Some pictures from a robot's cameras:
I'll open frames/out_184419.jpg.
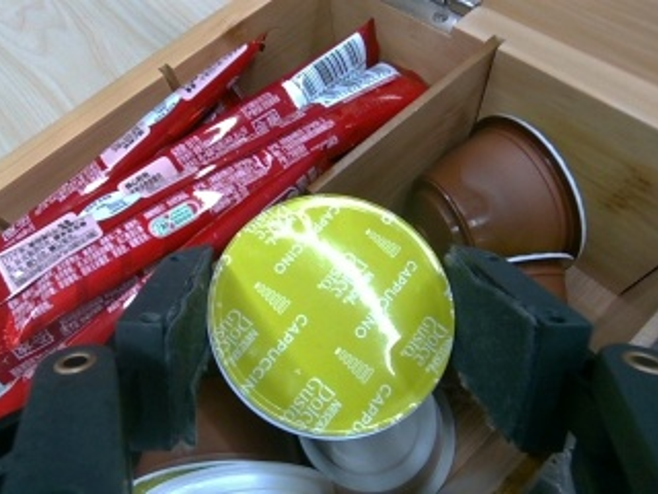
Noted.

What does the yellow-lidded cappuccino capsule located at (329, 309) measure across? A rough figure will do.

Around 0.04 m

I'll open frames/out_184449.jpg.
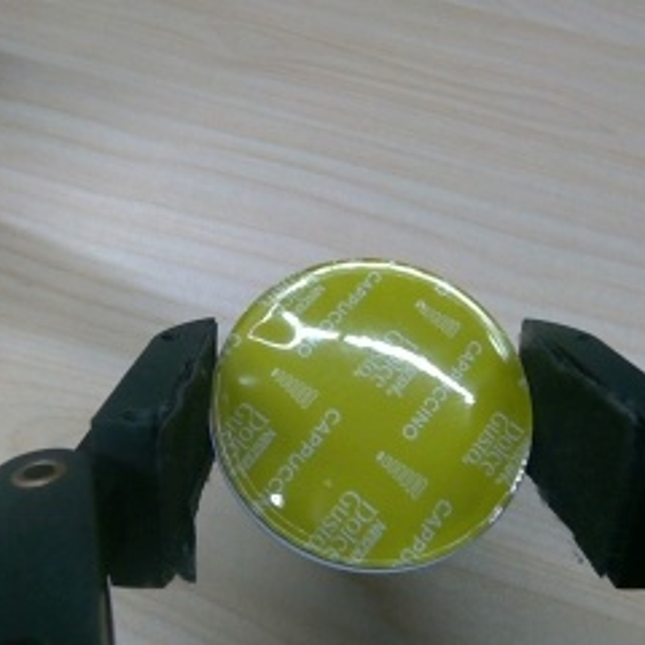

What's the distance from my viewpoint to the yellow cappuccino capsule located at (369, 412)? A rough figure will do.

Around 0.08 m

